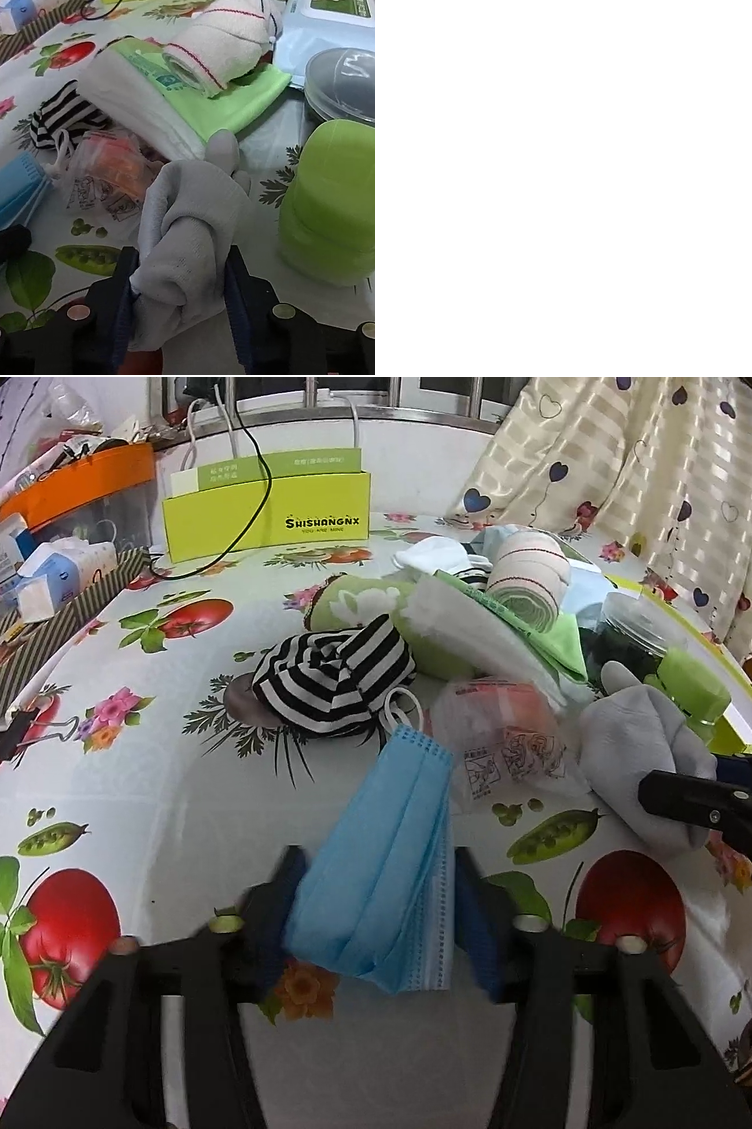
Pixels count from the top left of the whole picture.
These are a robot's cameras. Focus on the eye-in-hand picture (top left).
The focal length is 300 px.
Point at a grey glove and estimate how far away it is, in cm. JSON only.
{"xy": [193, 217], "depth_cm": 10.8}
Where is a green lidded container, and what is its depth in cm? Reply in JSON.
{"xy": [348, 202], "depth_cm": 8.7}
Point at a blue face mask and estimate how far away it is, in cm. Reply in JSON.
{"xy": [3, 202], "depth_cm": 16.3}
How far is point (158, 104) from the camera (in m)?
0.17
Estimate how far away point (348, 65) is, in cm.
13.5
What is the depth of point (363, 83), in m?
0.12
